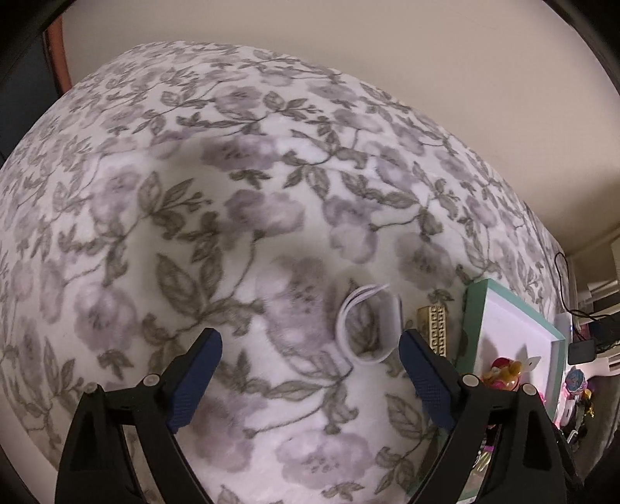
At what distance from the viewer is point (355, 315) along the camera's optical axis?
0.580 ft

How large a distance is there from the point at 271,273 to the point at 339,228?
0.07 meters

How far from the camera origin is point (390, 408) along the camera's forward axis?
158 mm

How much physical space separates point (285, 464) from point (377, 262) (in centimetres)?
17.9

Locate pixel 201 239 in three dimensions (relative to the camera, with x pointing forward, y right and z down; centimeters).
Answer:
(17.0, -8.3, -2.1)

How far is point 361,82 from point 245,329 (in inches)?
15.92

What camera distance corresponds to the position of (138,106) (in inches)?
8.02

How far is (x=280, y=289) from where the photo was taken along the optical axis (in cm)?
17.1

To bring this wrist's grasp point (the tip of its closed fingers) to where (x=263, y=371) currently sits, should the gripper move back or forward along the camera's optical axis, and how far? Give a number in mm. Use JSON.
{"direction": "forward", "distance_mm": 20}

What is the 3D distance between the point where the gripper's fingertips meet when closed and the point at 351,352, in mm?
56

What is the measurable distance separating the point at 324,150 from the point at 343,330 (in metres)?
0.17

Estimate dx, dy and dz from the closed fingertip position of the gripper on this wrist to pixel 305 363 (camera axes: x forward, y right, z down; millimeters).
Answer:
(27, -3, 33)

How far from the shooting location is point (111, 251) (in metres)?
0.15

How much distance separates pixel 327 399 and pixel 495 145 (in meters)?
0.47

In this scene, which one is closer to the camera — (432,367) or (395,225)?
(432,367)

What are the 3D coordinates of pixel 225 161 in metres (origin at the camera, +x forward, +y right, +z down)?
(0.197, -0.078, -0.097)

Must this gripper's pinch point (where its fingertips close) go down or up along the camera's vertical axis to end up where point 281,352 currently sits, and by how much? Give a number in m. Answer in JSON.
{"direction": "down", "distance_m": 0.024}

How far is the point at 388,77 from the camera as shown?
0.944 feet

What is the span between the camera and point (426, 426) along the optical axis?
157 millimetres

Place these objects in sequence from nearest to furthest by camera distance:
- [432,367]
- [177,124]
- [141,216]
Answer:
[432,367]
[141,216]
[177,124]

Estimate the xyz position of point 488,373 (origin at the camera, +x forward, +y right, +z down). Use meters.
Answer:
(0.173, 0.184, 0.110)

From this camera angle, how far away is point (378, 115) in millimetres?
274

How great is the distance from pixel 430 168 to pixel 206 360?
0.31m

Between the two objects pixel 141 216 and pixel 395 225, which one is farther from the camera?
pixel 395 225

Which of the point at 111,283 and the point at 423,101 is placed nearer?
the point at 111,283

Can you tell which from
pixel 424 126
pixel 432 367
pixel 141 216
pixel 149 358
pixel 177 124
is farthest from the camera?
pixel 424 126

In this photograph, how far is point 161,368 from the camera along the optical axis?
13.3 cm
